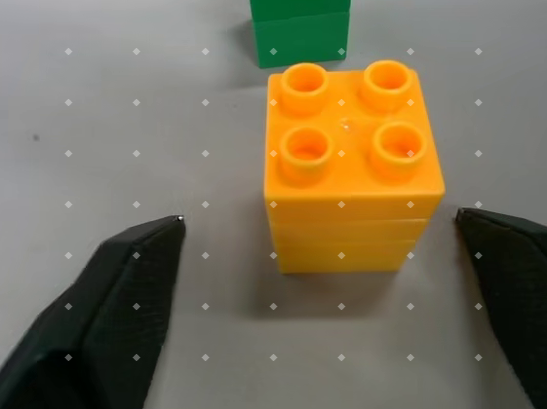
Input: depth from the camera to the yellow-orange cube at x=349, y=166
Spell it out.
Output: three inches
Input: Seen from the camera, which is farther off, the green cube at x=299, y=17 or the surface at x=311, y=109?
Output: the green cube at x=299, y=17
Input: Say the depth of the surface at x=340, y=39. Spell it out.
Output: five inches
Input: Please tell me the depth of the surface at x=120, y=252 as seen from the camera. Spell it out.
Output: three inches
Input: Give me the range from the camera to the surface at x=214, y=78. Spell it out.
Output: five inches
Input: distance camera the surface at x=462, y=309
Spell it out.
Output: three inches
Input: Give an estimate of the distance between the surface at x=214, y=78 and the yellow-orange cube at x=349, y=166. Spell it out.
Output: three inches
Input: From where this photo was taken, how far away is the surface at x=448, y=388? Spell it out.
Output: three inches
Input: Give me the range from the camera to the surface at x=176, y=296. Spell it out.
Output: four inches
